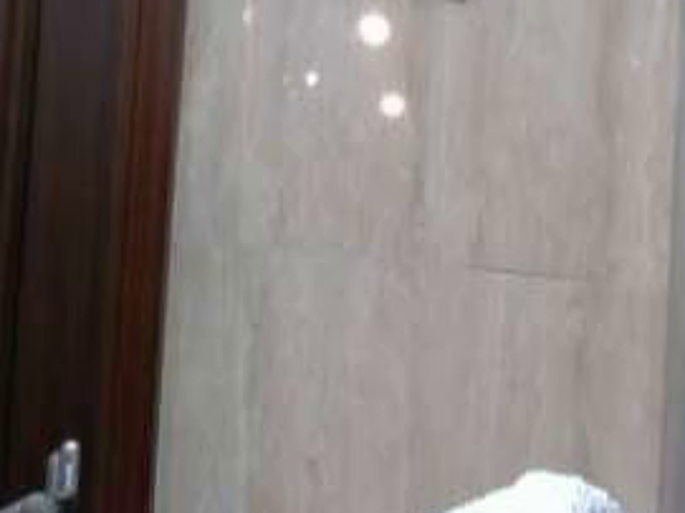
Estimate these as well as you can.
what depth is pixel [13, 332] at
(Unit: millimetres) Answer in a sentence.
Pixel [13, 332] sits 975 mm from the camera.
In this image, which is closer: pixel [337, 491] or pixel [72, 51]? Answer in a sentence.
Depth-wise, of pixel [337, 491] and pixel [72, 51], the nearer is pixel [337, 491].
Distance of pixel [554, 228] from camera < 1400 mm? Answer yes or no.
Yes
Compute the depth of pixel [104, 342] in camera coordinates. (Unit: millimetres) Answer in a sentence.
The distance between the lens and pixel [104, 342] is 854 mm.
